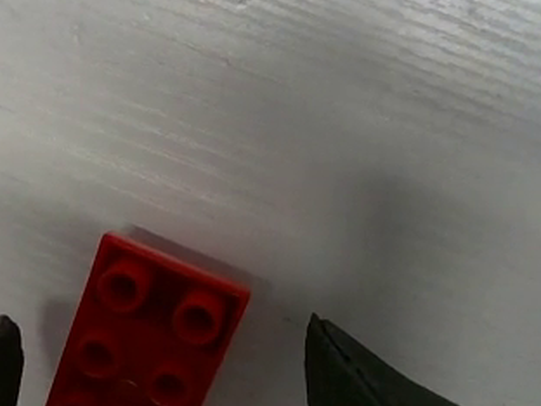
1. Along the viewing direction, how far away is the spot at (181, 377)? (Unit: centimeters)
13.3 centimeters
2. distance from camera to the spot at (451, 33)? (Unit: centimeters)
13.6 centimeters
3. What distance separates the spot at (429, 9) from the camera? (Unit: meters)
0.135 meters
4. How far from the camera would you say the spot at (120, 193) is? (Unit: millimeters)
148 millimeters
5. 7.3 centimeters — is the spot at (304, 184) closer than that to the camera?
No
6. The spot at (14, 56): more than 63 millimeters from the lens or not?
Yes
